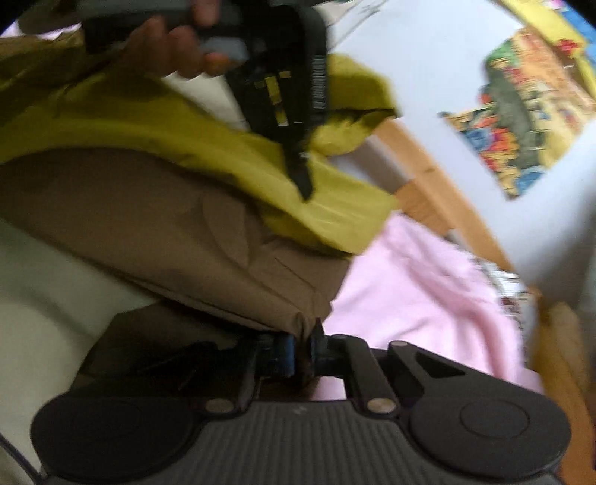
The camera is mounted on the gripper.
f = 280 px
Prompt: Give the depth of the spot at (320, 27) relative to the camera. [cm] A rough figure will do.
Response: Maybe 13 cm.

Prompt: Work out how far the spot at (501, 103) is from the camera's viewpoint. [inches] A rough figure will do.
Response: The depth is 16 in.

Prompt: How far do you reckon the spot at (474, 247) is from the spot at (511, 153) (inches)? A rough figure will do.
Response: I'd say 9 in.

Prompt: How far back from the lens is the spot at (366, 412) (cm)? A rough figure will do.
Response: Around 5 cm.

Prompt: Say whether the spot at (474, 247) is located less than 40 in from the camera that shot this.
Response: Yes.

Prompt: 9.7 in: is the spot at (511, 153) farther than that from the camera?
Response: Yes.

